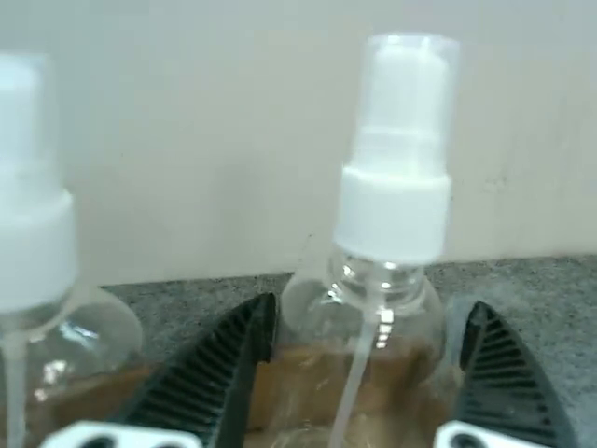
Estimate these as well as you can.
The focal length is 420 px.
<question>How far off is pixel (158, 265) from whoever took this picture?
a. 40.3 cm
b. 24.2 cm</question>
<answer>b. 24.2 cm</answer>
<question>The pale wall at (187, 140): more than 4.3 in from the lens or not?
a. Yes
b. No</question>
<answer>a. Yes</answer>
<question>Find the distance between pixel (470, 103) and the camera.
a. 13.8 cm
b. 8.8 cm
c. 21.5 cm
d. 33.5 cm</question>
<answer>c. 21.5 cm</answer>
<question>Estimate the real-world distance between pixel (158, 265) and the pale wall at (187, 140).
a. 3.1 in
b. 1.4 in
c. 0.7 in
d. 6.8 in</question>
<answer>a. 3.1 in</answer>
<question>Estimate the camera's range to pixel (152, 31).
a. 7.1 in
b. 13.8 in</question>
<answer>a. 7.1 in</answer>
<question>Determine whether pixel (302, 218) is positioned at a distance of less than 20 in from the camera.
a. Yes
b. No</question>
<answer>a. Yes</answer>
